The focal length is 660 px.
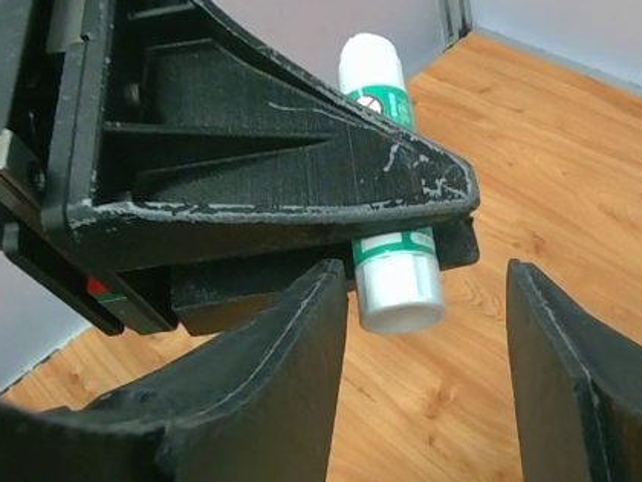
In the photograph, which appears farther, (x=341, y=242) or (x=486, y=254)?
(x=486, y=254)

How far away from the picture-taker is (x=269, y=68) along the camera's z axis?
0.164m

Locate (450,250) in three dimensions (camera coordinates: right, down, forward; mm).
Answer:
(32, 2, 159)

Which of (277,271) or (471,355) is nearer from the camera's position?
(277,271)

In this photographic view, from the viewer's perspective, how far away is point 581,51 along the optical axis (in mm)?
759

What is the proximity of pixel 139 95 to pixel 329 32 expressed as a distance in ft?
2.152

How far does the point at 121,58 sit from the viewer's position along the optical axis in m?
0.159

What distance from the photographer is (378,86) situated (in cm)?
16.9

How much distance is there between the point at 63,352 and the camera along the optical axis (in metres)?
0.683

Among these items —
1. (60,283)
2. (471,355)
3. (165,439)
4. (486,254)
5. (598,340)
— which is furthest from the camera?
(486,254)

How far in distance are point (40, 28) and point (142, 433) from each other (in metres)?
0.137

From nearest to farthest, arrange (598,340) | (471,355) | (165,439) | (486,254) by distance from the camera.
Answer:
(165,439), (598,340), (471,355), (486,254)

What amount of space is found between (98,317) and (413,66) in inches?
31.09

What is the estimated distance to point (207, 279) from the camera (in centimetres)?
17.0

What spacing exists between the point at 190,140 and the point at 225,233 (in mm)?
24

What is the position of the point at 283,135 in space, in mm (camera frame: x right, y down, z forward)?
(-8, -24, 153)

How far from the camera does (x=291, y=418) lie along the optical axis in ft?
0.320

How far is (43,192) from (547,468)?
0.353ft

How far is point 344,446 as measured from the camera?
536 millimetres

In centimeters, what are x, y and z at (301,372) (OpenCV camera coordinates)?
(-0.2, 2.0, 10.5)

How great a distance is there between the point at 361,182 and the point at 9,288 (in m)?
0.635

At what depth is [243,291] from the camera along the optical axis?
0.167 meters

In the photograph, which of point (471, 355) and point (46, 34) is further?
point (471, 355)
